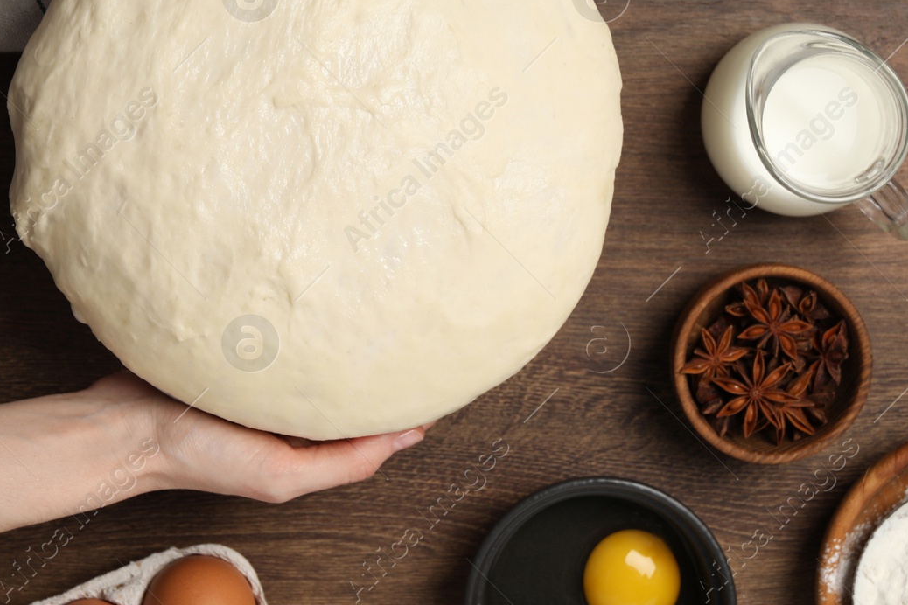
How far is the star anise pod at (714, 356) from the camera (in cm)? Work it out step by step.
Endpoints: (732, 326), (703, 381)
Physical size ~ 2.7 cm
Apparent size = sqrt((732 - 703)**2 + (381 - 326)**2) = 62 px
Focal length ~ 1720 px
Distance from the camera = focal length * physical size / apparent size = 1720 * 2.7 / 62 = 74.9 cm
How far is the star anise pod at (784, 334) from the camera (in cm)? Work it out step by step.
Endpoints: (745, 328), (808, 350)
Physical size ~ 2.9 cm
Apparent size = sqrt((808 - 745)**2 + (350 - 328)**2) = 67 px
Distance from the camera = focal length * physical size / apparent size = 1720 * 2.9 / 67 = 74.4 cm
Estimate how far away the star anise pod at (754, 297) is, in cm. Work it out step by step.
Endpoints: (725, 309), (781, 309)
Physical size ~ 2.4 cm
Apparent size = 781 - 725 = 56 px
Distance from the camera = focal length * physical size / apparent size = 1720 * 2.4 / 56 = 73.7 cm
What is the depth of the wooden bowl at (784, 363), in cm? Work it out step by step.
Endpoints: (670, 358), (872, 358)
Physical size ~ 8.5 cm
Apparent size = 872 - 670 = 202 px
Distance from the camera = focal length * physical size / apparent size = 1720 * 8.5 / 202 = 72.4 cm
